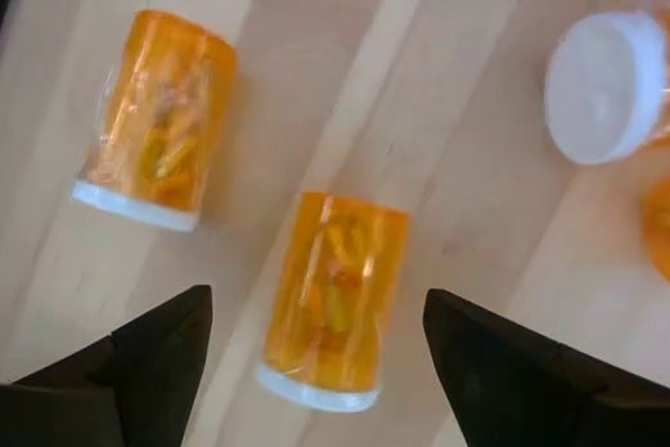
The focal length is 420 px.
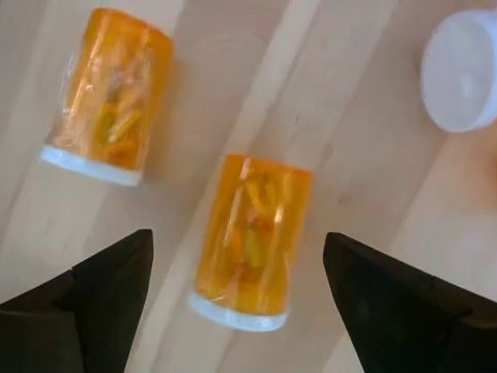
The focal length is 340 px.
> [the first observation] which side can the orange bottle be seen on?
Left.
